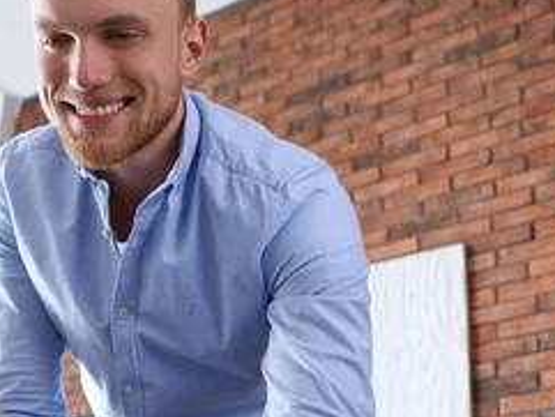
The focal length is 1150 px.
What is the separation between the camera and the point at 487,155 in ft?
12.6

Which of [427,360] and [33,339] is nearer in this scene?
[33,339]

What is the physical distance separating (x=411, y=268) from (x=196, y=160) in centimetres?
257

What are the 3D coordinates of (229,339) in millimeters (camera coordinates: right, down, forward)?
(-54, 148, 1293)

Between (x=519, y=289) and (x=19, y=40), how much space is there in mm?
2577

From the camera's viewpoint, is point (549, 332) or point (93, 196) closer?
point (93, 196)

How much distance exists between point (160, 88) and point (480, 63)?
9.21 ft

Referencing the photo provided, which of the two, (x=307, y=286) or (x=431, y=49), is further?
(x=431, y=49)

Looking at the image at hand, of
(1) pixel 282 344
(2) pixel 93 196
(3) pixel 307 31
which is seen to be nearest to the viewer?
(1) pixel 282 344

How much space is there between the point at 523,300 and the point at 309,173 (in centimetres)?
243

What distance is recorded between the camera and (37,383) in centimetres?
139

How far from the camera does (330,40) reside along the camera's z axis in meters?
4.44

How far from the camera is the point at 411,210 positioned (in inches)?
156

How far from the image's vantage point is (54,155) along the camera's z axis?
4.67ft

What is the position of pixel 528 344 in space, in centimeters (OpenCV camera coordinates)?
(75, 41, 355)

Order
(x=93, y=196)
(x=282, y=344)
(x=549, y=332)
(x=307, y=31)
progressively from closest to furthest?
(x=282, y=344) → (x=93, y=196) → (x=549, y=332) → (x=307, y=31)

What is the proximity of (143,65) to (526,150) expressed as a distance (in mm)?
2637

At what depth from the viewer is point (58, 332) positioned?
144 cm

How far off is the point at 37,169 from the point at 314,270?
1.35ft

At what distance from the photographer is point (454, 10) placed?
4124mm

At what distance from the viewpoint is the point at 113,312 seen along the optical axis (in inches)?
51.9

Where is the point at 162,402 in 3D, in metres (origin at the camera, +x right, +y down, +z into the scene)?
(-0.13, 0.23, 1.33)

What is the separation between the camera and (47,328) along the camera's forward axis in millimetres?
1430
